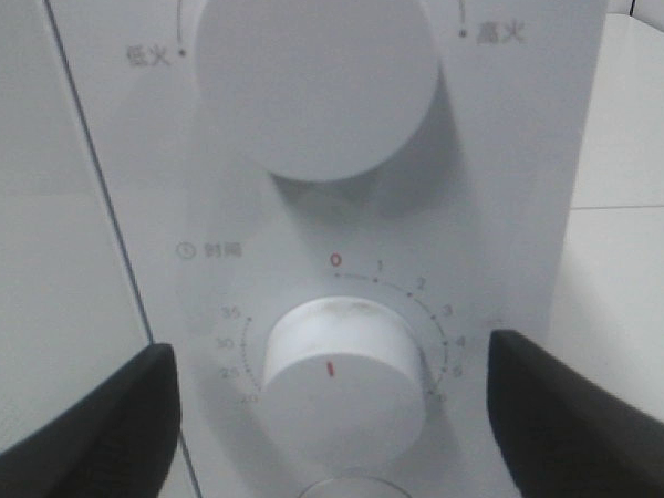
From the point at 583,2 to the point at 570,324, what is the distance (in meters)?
0.24

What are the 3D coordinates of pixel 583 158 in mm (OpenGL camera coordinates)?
(205, 74, -454)

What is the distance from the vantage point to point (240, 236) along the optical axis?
0.11m

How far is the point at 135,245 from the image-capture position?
117 mm

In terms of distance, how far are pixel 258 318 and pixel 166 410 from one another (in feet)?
0.09

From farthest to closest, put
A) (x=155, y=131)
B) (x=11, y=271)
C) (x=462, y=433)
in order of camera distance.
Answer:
(x=462, y=433), (x=11, y=271), (x=155, y=131)

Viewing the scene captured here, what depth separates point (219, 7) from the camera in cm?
7.5

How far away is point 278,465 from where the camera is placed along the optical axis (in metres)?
0.16

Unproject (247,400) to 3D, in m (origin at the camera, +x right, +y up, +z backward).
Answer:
(-0.021, -0.038, -0.141)

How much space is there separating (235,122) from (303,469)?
0.11m

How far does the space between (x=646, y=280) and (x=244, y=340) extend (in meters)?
0.28

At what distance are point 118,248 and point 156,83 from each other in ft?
0.13

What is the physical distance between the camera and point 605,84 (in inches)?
23.35

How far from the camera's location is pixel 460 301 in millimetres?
121

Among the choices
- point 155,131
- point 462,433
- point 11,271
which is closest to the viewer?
point 155,131

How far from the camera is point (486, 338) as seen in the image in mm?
127

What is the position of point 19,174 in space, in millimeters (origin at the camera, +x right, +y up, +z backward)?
(-62, 15, -110)

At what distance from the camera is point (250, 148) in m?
0.09

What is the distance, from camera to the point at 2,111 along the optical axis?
0.10 meters

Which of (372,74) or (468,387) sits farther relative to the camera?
(468,387)

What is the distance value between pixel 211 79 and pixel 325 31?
1.8cm

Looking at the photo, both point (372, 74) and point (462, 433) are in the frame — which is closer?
point (372, 74)

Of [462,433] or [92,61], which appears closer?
[92,61]
